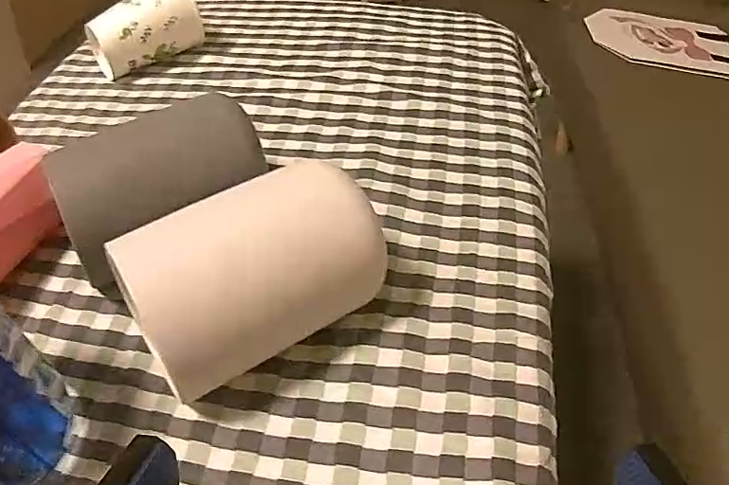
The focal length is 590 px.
Prompt: with the grey cylindrical cup located at column 163, row 160 as reference, is the white cylindrical cup located at column 253, row 267 up or down in the image
Response: Down.

Prompt: I'm curious, is the white cylindrical cup located at column 253, row 267 narrower than 3 cm?
Response: Nope.

